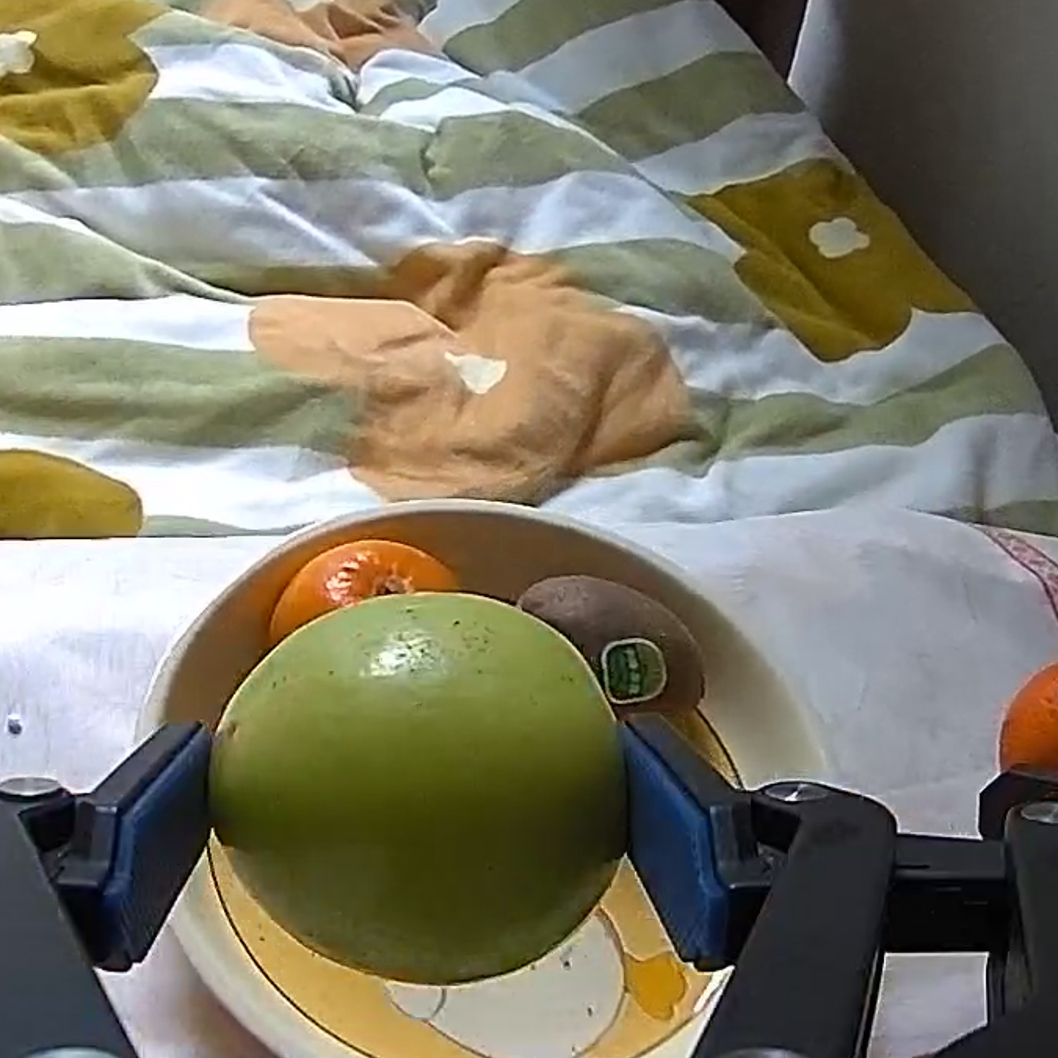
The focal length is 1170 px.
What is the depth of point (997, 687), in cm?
39.6
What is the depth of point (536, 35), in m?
1.066
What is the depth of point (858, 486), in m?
0.705
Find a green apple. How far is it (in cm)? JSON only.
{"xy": [417, 782], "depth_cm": 12.3}
